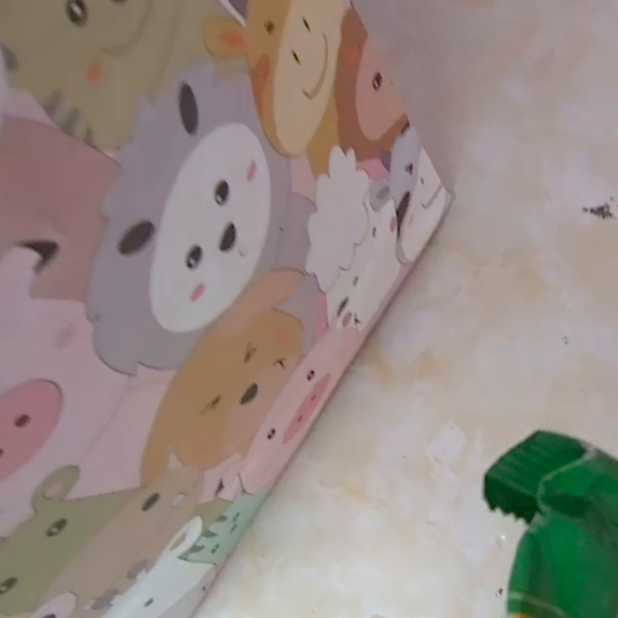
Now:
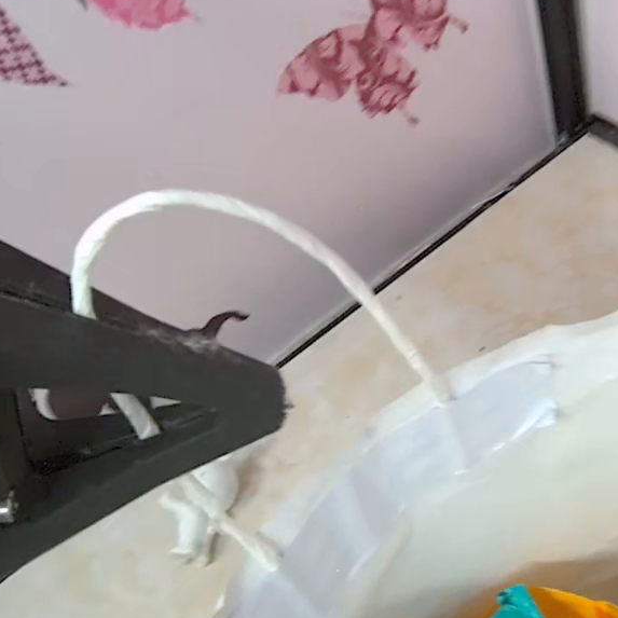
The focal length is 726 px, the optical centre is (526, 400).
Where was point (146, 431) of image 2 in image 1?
moved
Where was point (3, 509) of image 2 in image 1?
moved
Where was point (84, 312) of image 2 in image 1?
moved
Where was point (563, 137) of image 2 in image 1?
out of view
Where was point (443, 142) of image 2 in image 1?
out of view
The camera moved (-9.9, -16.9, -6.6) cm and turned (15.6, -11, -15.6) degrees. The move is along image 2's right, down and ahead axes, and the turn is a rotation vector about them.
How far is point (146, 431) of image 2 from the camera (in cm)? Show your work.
In image 1: it moved, so can't triangulate
Depth ≈ 18.8 cm
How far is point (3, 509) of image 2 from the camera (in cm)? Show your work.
In image 1: it moved, so can't triangulate
Depth ≈ 16.6 cm
